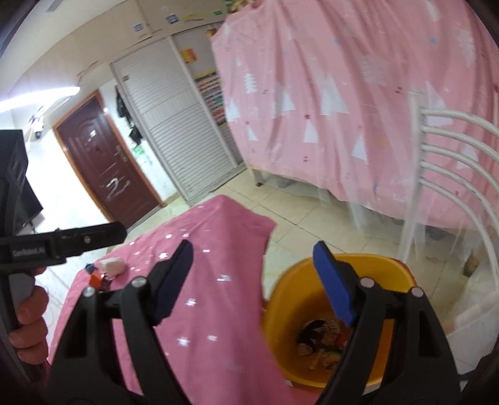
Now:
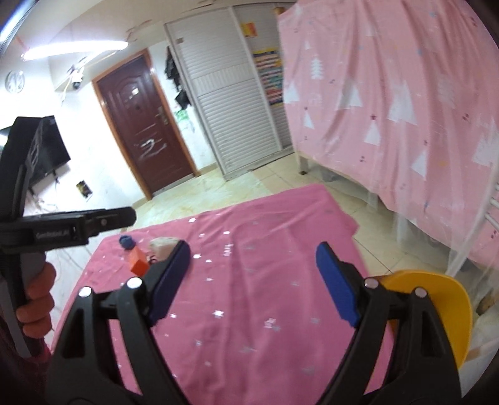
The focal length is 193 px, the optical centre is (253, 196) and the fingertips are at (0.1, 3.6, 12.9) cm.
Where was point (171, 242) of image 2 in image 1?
[113, 260]
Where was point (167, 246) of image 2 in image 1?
[110, 263]
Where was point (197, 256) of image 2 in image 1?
[133, 269]
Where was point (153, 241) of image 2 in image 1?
[102, 261]
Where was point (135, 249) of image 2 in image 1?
[94, 272]
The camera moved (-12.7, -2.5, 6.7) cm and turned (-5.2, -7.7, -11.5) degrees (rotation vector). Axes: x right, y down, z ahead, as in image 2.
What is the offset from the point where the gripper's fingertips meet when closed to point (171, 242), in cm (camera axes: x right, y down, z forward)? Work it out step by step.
In image 1: (113, 260)
Lens distortion: too large to triangulate
Estimated depth ≈ 26.8 cm
Right of the camera ≈ -12.5 cm
Down from the camera ≈ 7.0 cm
From the fingertips = (right, down, depth) - fingertips = (-12.5, 7.0, 26.8) - (0.1, 3.6, 12.9) = (-12.6, 3.4, 13.9) cm
Between the fingers? no
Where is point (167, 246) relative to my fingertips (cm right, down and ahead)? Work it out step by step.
In image 1: (110, 263)
Lens distortion: too large to triangulate
Estimated depth ≈ 25.9 cm
Right of the camera ≈ -12.8 cm
Down from the camera ≈ 7.4 cm
From the fingertips = (right, down, depth) - fingertips = (-12.8, 7.4, 25.9) - (0.1, 3.6, 12.9) = (-12.9, 3.8, 13.0) cm
Between the fingers? no
